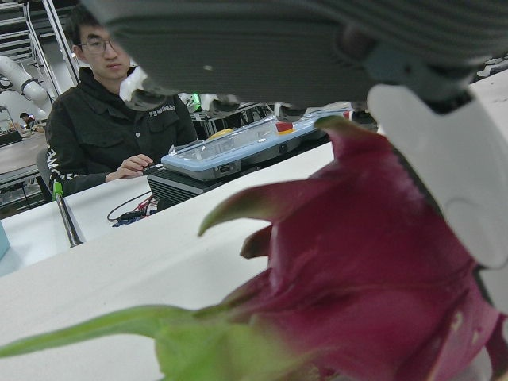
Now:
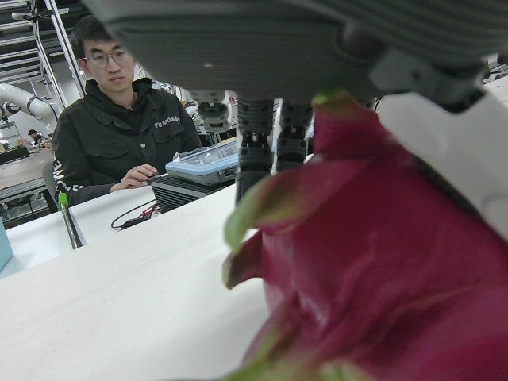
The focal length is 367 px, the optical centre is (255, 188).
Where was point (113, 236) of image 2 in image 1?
[111, 234]
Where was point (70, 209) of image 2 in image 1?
[65, 199]
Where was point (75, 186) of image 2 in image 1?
[70, 175]
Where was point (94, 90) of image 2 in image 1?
[88, 78]
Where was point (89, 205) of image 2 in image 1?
[84, 196]
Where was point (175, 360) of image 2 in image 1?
hidden
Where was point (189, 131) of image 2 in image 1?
[184, 119]
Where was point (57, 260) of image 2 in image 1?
[56, 259]
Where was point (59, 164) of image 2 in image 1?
[53, 153]
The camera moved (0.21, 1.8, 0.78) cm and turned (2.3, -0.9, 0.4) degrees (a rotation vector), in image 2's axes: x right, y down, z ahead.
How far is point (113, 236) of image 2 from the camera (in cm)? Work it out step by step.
Match in image 1: (111, 234)
Lens distortion: small
With the camera's turn undone = (111, 234) rotated by (-2.3, 0.9, -0.4) degrees = (117, 250)
Disparity in y = 250 - 236 = 14 px
Pixels from centre = 250 - 188 = 62 px
Depth = (focal length · move down - pixels from centre · move ahead) / disparity = (367 · 1.8 - 62 · 0.78) / 14 = (660.6 - 48.36) / 14 = 612.24 / 14 = 43.7 cm
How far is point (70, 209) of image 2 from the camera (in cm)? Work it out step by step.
Match in image 1: (65, 199)
Lens distortion: small
With the camera's turn undone = (65, 199) rotated by (-2.3, 0.9, -0.4) degrees = (72, 215)
Disparity in y = 215 - 209 = 6 px, too small to triangulate
Depth ≈ 106.4 cm
